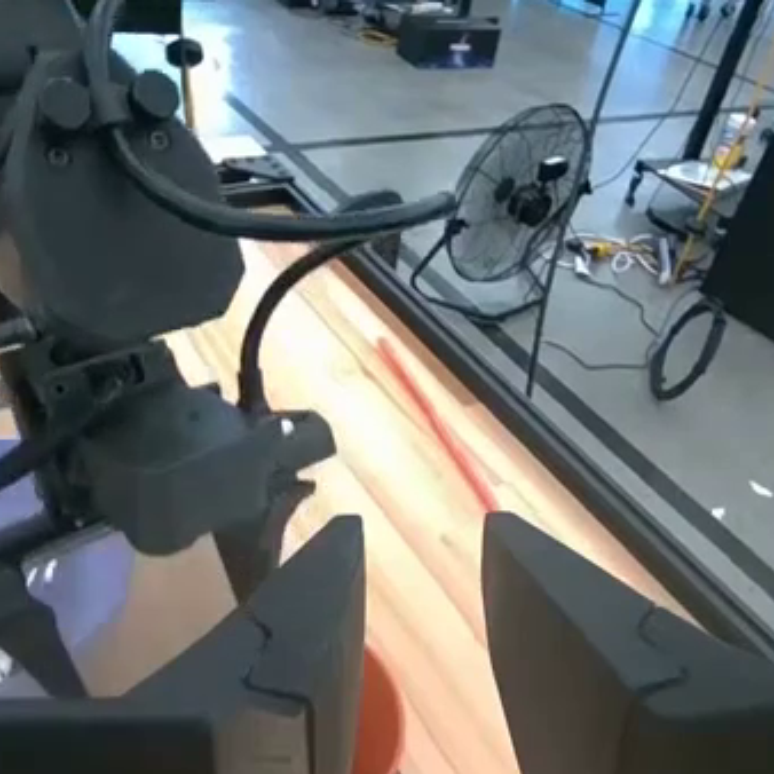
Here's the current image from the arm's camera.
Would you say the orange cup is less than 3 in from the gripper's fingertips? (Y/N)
N.
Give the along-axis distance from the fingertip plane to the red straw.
15.8 in.
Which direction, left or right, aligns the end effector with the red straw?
Right.
